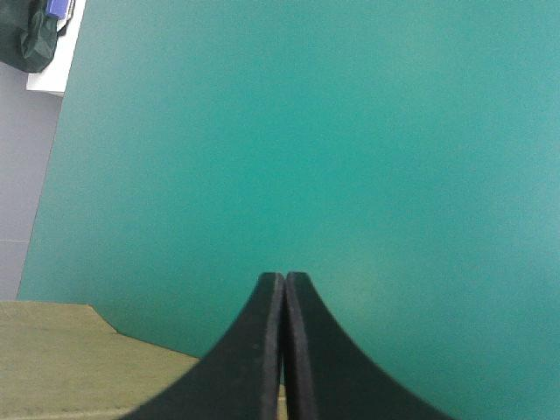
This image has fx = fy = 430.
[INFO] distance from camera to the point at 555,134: 7.8 in
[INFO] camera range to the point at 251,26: 14.7 in
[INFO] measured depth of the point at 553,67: 7.9 in
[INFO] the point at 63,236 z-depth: 24.9 in
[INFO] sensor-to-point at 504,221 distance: 8.2 in
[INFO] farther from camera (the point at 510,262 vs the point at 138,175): the point at 138,175
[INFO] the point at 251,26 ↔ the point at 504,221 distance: 10.3 in
